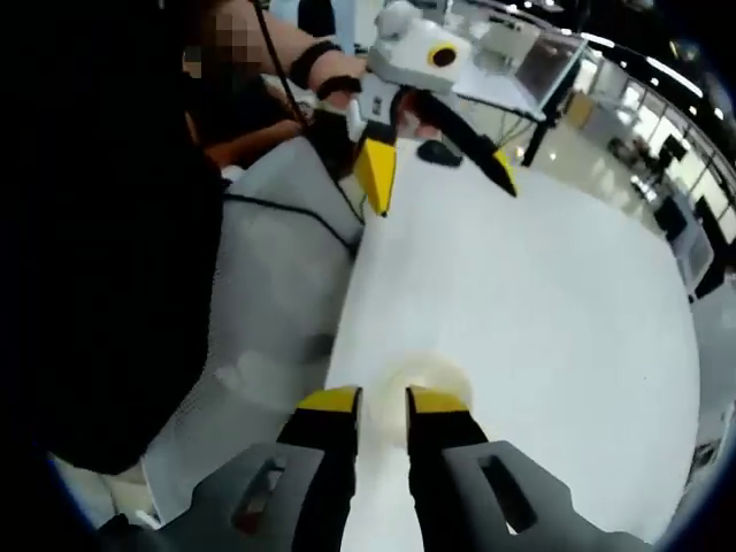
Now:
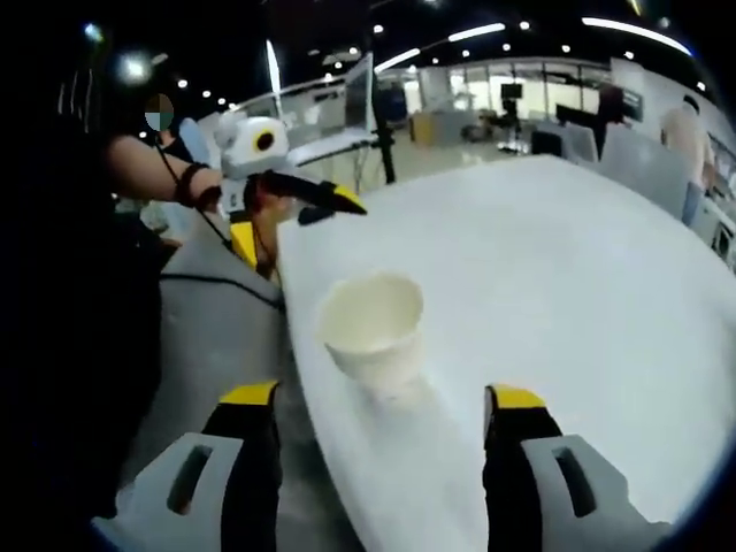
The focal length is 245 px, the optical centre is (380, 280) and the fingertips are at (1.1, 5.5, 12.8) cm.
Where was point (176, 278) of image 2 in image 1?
[244, 201]
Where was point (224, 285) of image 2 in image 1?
[302, 217]
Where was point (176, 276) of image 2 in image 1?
[244, 199]
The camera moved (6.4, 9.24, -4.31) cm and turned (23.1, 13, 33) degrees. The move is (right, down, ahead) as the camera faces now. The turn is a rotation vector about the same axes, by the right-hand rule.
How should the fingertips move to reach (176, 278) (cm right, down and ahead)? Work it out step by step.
In image 1: (244, 201)
Lens distortion: large, but it has little effect on this depth
Without the rotation = (244, 201) rotated by (-23.1, -13, -33) degrees = (161, 415)
Disparity in y = 415 - 278 = 137 px
Pixels from centre = 415 - 280 = 135 px
Depth = (focal length * move down - pixels from centre * move ahead) / disparity = (245 * 9.24 - 135 * (-4.31)) / 137 = (2263.8 - (-581.85)) / 137 = 2845.65 / 137 = 20.8 cm
Right of the camera: about -23.4 cm
Down from the camera: about -0.1 cm
From the fingertips = (right, down, depth) - fingertips = (-23.4, -0.1, 20.8) - (1.1, 5.5, 12.8) = (-24.5, -5.6, 8.0) cm
Between the fingers? no
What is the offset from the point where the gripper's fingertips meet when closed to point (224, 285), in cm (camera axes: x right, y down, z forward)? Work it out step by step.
In image 1: (302, 217)
Lens distortion: large, but it has little effect on this depth
Without the rotation = (302, 217) rotated by (-23.1, -13, -33) degrees = (239, 388)
Disparity in y = 388 - 285 = 103 px
Pixels from centre = 388 - 280 = 108 px
Depth = (focal length * move down - pixels from centre * move ahead) / disparity = (245 * 9.24 - 108 * (-4.31)) / 103 = (2263.8 - (-465.48)) / 103 = 2729.28 / 103 = 26.5 cm
Right of the camera: about -19.8 cm
Down from the camera: about 0.7 cm
From the fingertips = (right, down, depth) - fingertips = (-19.8, 0.7, 26.5) - (1.1, 5.5, 12.8) = (-20.9, -4.8, 13.7) cm
Between the fingers? no
